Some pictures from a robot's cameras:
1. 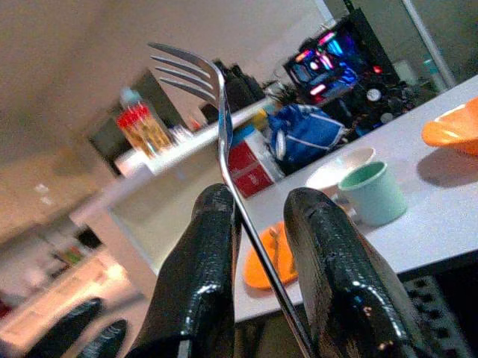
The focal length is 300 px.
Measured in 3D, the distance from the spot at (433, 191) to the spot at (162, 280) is 0.498 metres.
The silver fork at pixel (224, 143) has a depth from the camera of 0.112 metres.
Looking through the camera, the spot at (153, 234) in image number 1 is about 0.828 metres away.
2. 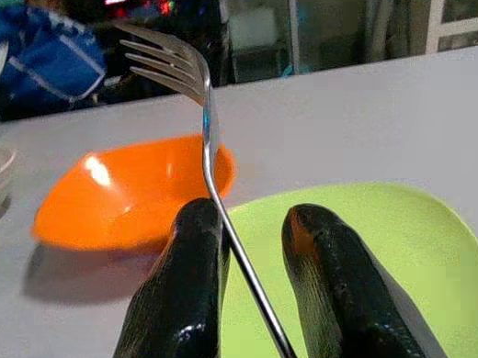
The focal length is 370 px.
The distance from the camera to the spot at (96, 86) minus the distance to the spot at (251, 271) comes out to 0.794 metres.
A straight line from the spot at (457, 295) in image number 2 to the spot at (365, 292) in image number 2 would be 0.207 metres long.
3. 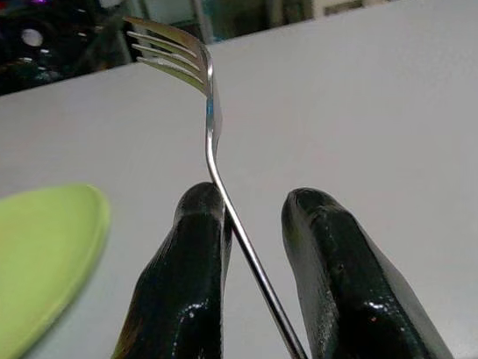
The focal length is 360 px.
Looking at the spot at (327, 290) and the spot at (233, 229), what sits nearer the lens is the spot at (327, 290).
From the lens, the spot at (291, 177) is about 0.306 metres away.
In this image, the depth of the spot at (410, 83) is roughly 0.402 metres.
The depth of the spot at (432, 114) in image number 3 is 0.343 metres.
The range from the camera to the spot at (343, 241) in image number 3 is 0.070 metres.
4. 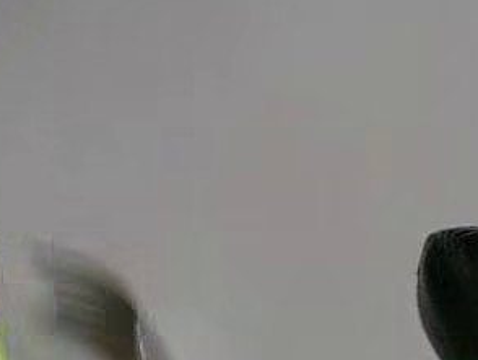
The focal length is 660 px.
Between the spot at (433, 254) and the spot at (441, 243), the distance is 0.002 metres.
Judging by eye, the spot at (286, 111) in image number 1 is 1.169 metres from the camera.
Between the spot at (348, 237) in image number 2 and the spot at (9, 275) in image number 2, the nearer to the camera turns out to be the spot at (348, 237) in image number 2.
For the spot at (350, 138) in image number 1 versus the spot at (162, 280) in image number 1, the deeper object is the spot at (350, 138) in image number 1.
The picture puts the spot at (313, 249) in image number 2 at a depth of 0.077 metres.
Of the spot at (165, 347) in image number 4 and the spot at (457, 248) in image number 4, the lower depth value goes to the spot at (457, 248) in image number 4.
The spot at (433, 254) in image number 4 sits 0.102 metres from the camera.
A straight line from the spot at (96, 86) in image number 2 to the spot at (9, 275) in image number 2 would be 0.655 metres long.
